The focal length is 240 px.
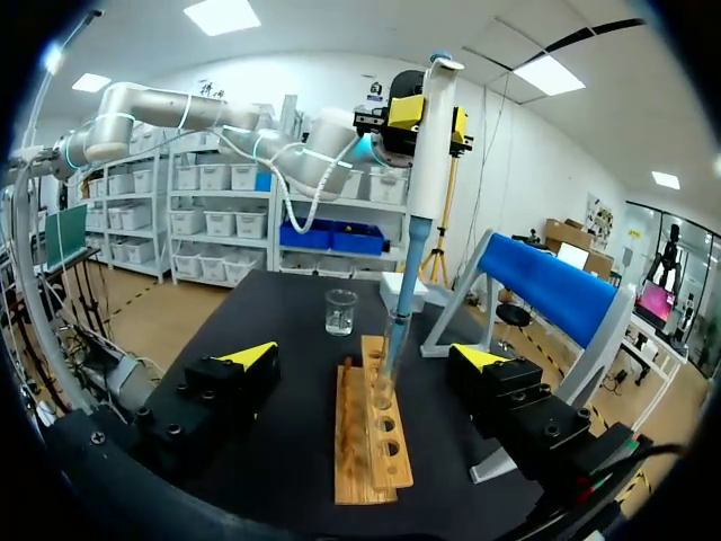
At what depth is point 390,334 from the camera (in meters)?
0.20

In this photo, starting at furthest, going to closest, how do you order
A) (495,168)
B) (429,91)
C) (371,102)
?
(495,168)
(371,102)
(429,91)

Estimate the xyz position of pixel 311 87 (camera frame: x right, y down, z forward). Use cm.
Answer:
(-56.0, -183.5, 192.9)

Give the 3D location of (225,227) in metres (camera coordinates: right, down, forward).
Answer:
(-1.245, -0.329, 1.848)

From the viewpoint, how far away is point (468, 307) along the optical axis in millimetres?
2473

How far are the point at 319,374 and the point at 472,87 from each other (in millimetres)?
3110

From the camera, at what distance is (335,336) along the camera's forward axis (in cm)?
48.5

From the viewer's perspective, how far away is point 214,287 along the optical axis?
203.3 cm

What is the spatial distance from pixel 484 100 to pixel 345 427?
3170mm

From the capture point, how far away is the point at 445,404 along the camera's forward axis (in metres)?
0.33

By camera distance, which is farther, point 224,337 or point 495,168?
point 495,168

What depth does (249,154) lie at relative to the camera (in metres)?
0.48

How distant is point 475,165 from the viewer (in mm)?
2313

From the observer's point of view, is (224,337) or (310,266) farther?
(310,266)

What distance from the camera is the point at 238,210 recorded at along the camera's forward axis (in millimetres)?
2189

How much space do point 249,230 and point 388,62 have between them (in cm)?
227.2

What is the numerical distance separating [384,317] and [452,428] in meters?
0.34

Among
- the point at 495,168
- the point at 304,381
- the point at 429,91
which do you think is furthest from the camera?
the point at 495,168

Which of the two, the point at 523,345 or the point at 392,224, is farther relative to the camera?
the point at 392,224

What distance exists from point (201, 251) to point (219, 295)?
0.49 m

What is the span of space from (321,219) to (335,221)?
0.14 m

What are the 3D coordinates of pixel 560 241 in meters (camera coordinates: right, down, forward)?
(2.568, -0.292, 2.343)

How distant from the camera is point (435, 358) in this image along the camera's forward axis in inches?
17.46
